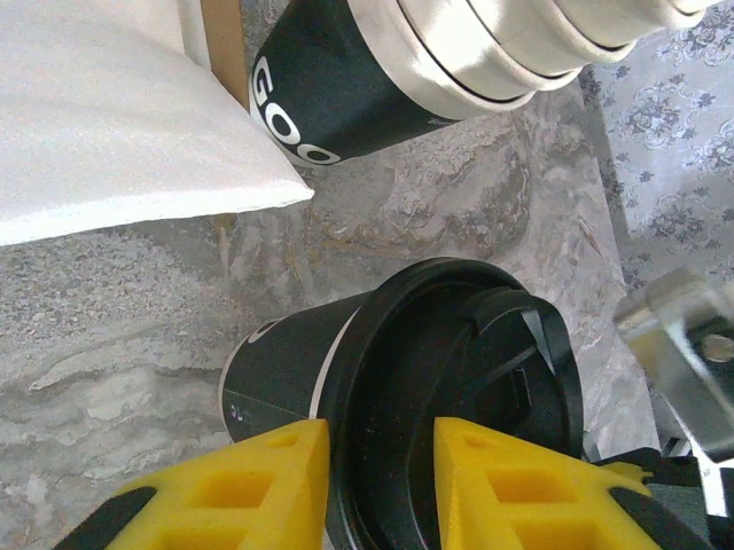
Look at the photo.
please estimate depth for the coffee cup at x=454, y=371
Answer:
0.099 m or so.
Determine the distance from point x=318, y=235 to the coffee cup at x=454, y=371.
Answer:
Roughly 0.143 m in a straight line.
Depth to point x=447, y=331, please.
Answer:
About 0.103 m.
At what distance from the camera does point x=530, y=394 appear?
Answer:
It's about 0.125 m away.
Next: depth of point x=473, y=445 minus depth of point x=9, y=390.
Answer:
Something like -0.067 m.
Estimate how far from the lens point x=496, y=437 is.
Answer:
Estimated at 0.080 m.
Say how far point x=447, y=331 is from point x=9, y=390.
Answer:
roughly 0.145 m
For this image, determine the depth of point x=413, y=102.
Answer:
Roughly 0.147 m.
